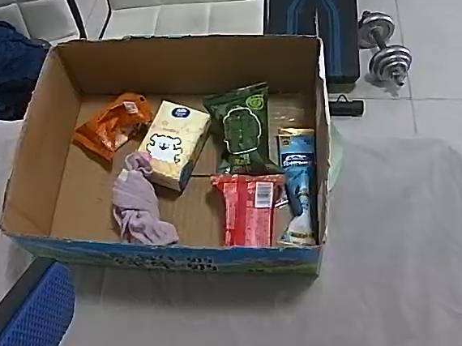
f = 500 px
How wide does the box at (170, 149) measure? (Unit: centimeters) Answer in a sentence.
The box at (170, 149) is roughly 6.8 centimeters across.
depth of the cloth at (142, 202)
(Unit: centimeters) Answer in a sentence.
The distance from the camera to the cloth at (142, 202) is 52.4 centimeters.
